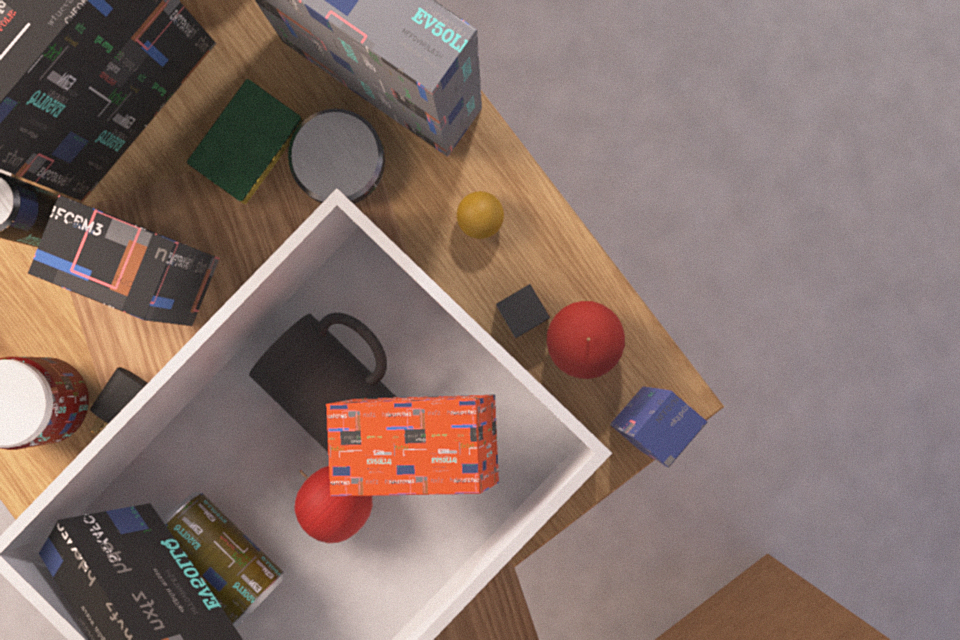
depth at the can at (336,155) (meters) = 1.20
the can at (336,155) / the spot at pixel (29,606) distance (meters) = 1.16
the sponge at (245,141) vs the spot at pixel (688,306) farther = spot at pixel (688,306)
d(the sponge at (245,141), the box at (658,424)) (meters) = 0.46
